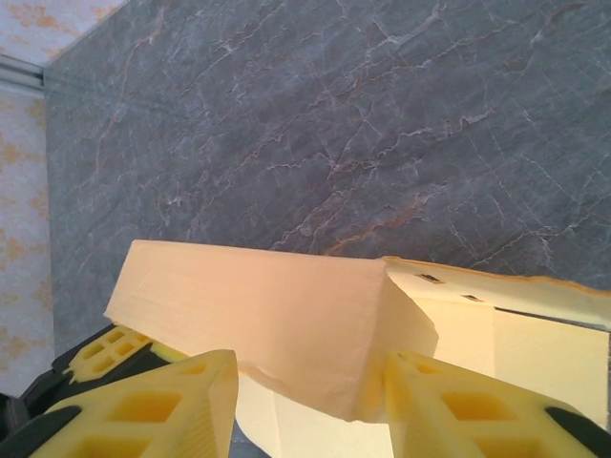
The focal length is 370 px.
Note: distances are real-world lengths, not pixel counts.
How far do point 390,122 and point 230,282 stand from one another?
0.469 ft

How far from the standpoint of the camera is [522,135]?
17.9 cm

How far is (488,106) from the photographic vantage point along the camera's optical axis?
0.616 ft

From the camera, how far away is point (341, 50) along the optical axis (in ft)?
0.779

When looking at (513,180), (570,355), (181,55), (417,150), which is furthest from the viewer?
(181,55)

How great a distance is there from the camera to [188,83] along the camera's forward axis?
32.8 cm

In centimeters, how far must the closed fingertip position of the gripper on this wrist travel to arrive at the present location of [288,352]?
0.9

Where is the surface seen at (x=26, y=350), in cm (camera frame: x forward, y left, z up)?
(52.6, 40.3, -17.8)

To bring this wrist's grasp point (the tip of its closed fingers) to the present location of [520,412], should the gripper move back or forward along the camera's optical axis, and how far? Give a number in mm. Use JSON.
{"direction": "back", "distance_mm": 31}

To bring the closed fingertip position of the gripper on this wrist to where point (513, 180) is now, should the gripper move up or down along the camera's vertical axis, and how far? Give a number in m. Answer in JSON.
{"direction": "up", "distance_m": 0.057}

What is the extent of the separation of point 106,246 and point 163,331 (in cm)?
32.6

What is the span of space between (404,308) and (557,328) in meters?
0.103

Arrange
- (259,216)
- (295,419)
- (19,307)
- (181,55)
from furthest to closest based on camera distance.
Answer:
(19,307)
(181,55)
(259,216)
(295,419)

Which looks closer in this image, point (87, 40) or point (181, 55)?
point (181, 55)

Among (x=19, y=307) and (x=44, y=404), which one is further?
(x=19, y=307)

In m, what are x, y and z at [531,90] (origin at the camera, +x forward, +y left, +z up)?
(0.176, -0.106, 0.065)

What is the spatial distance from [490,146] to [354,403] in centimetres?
15.4

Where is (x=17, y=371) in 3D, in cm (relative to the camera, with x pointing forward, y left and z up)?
(51.6, 40.7, -20.3)

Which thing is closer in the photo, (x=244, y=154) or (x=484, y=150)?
(x=484, y=150)

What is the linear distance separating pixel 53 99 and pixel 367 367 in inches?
22.93

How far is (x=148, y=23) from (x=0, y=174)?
0.348 m

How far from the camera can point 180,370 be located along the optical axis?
78 millimetres

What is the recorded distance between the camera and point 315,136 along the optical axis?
0.250 metres

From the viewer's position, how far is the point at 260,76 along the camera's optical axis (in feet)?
0.914

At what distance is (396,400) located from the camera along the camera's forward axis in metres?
0.081

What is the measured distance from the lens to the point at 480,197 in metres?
0.190

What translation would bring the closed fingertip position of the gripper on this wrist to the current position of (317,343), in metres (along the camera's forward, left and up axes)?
(0.002, -0.002, 0.005)
